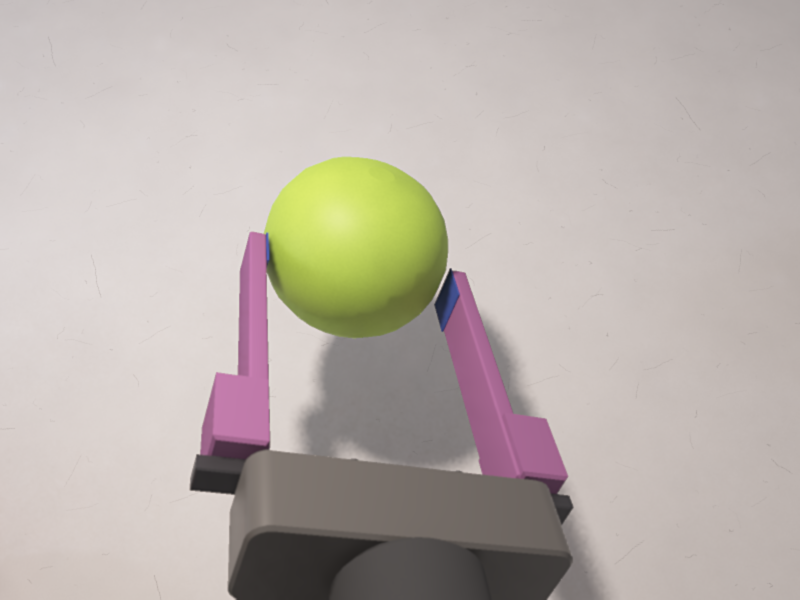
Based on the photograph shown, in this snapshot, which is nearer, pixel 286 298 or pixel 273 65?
pixel 286 298

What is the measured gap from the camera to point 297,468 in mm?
237

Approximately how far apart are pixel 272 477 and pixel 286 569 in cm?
2.5

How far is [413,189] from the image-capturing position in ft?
1.14

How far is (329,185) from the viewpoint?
335 mm

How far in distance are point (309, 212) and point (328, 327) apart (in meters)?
0.05

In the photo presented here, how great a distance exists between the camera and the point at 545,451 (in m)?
0.28

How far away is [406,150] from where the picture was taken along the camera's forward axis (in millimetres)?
547

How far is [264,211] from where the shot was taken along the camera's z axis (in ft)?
1.71

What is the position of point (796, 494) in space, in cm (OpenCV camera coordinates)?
(20.5, 10.0, 43.1)

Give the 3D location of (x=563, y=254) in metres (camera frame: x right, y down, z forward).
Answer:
(0.099, -0.028, 0.506)

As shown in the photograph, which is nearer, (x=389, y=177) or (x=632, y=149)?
(x=389, y=177)

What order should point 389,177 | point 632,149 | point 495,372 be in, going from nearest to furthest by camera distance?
point 495,372 → point 389,177 → point 632,149

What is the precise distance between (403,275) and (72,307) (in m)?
0.24

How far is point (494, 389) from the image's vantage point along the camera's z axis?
1.008 feet

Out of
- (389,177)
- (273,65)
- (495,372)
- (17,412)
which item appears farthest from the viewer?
(273,65)

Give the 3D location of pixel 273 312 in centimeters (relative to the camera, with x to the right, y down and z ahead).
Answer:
(-7.3, 0.7, 48.3)

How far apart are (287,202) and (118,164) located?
0.24 meters

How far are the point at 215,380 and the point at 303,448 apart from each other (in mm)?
187

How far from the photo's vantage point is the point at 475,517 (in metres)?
0.24

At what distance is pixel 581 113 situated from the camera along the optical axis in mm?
565

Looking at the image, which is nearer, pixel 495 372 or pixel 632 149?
pixel 495 372

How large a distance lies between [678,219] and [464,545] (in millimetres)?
346
